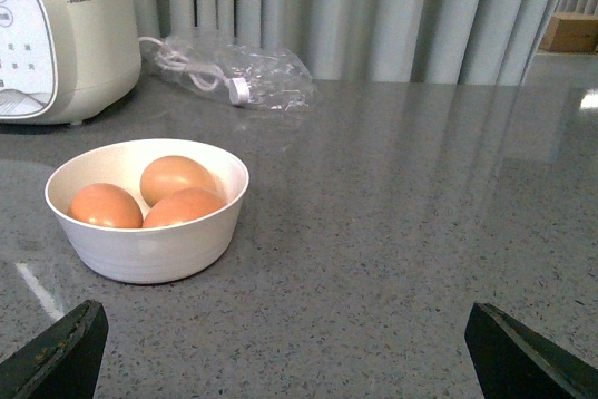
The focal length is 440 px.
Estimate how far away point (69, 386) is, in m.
0.083
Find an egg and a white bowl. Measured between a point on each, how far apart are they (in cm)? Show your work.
Egg: pixel (101, 204), depth ≈ 24.8 cm
White bowl: pixel (170, 253), depth ≈ 23.3 cm
Offset across the image ≈ 4.9 cm
Depth offset = 24.8 − 23.3 = 1.5 cm
Straight-line distance = √(offset across the image² + depth offset²) = √(4.9² + 1.5²) = 5.1 cm
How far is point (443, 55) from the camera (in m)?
0.649
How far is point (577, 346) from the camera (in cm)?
22.0
